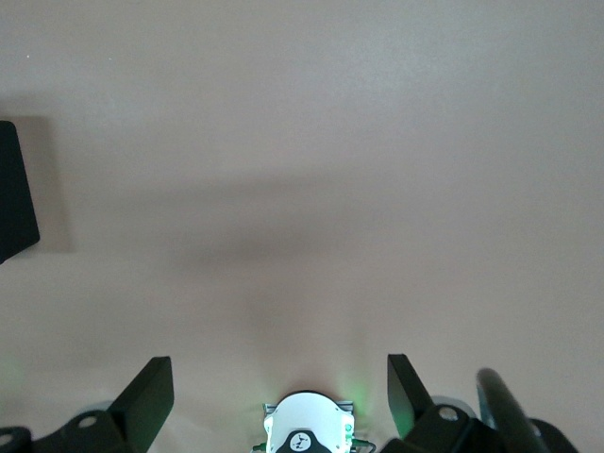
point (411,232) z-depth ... 626 millimeters
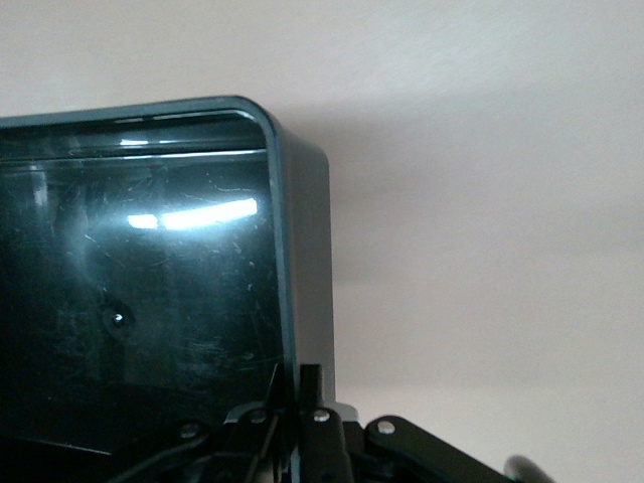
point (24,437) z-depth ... 299 millimeters
